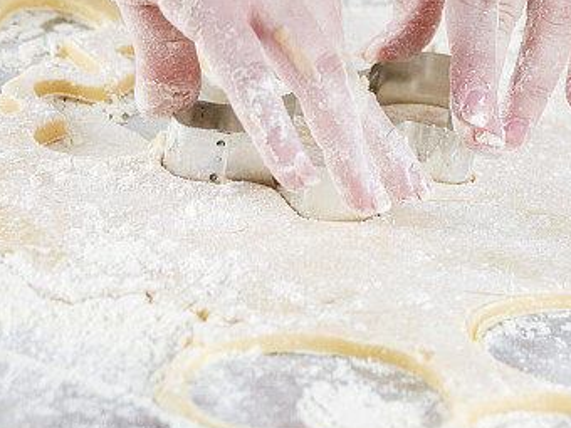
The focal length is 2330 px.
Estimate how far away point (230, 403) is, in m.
0.594
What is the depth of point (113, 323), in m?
0.613
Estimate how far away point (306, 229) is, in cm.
65.5
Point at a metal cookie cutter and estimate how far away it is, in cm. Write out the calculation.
Location: (392, 88)
Edges: (163, 161), (449, 118)
Size in pixels = sqrt((449 - 163)**2 + (161 - 118)**2) = 289 px
True size ~ 8.5 cm
Distance = focal length * true size / size in pixels = 2330 * 8.5 / 289 = 68.5 cm
